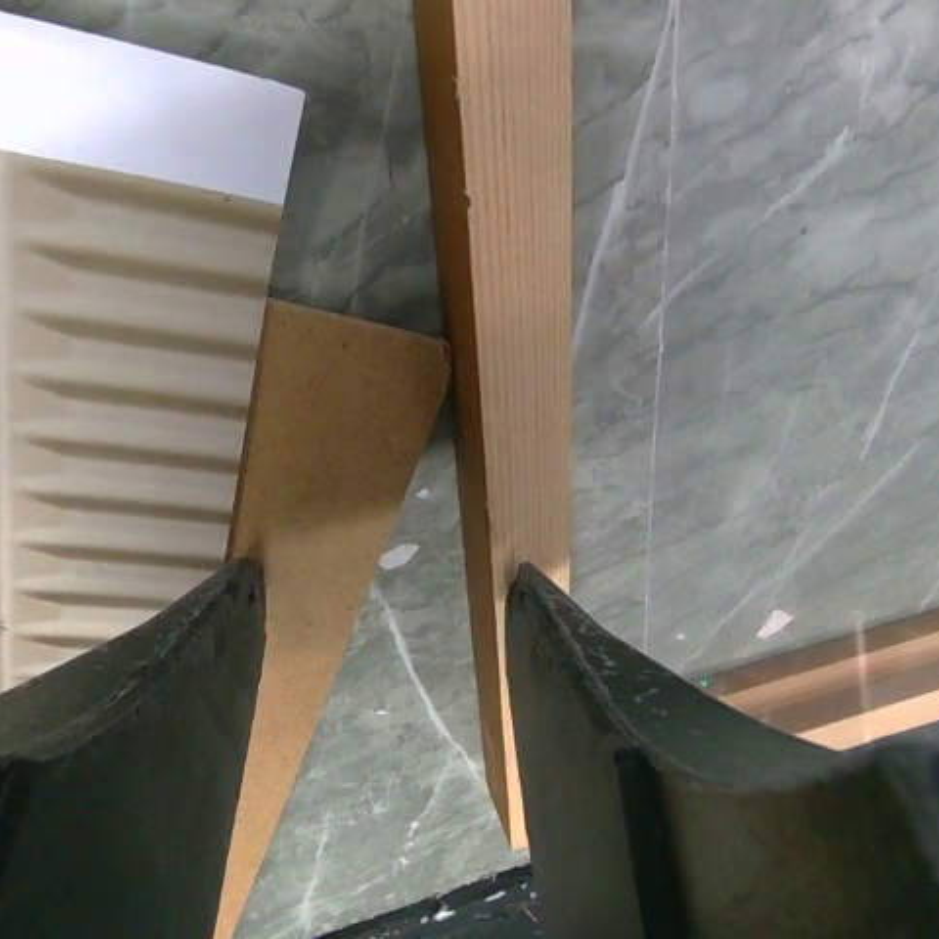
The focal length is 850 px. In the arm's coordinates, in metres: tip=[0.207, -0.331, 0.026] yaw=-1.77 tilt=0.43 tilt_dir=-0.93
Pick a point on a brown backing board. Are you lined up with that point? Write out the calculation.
Brown backing board: pixel (355, 376)
Spot straight below the gripper: (371, 543)
Error right in the picture ~ -0.002 m
Error up in the picture ~ 0.035 m
Picture right, in the arm's axes = (cos(yaw), sin(yaw)) = (cos(-1.77), sin(-1.77)) = (-0.198, -0.980)
Picture up, in the arm's axes = (-sin(yaw), cos(yaw)) = (0.980, -0.198)
Move = error right * picture right + error up * picture up = -0.002 * (-0.198, -0.980) + 0.035 * (0.980, -0.198) = (0.035, -0.005) m
Goal = tip + move = (0.207, -0.331) + (0.035, -0.005) = (0.242, -0.336) m
Distance to move = sqrt(0.035**2 + (-0.005)**2) = 0.035 m
Lined up (within 0.02 m)? 0.035 >= 0.02, so no
